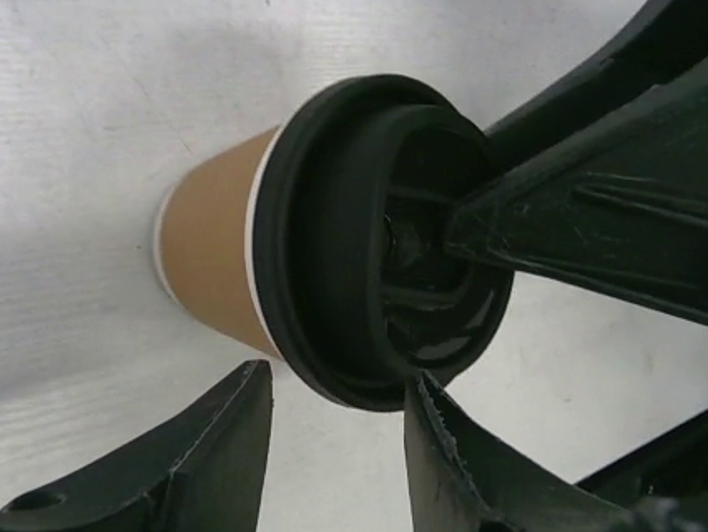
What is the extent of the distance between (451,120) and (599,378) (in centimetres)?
29.2

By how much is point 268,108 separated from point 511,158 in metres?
0.10

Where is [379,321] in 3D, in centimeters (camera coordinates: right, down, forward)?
(0.6, 1.3, 14.8)

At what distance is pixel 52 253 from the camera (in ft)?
0.71

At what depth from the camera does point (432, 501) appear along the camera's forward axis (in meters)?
0.09

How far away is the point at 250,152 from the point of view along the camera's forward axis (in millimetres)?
179

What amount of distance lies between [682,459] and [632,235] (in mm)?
377

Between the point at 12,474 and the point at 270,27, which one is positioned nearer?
the point at 12,474

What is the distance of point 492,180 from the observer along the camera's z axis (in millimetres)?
172

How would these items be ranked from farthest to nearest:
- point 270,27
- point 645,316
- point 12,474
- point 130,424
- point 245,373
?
point 645,316
point 270,27
point 130,424
point 12,474
point 245,373

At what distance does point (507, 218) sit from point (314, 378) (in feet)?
0.21

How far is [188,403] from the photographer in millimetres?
249

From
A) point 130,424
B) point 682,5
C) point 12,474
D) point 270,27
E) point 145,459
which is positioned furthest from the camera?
point 270,27

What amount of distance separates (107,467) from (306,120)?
0.09 meters

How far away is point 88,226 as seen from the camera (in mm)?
223

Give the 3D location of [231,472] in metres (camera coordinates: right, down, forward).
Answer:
(-0.020, 0.034, 0.107)

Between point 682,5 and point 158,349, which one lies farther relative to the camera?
point 158,349

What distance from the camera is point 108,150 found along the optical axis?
0.23 m

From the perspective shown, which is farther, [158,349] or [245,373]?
[158,349]

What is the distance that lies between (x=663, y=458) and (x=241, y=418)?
1.414ft

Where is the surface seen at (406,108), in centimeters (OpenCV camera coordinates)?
(1.3, -3.7, 15.9)

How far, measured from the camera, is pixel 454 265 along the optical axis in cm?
17.8

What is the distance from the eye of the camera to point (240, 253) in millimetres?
158
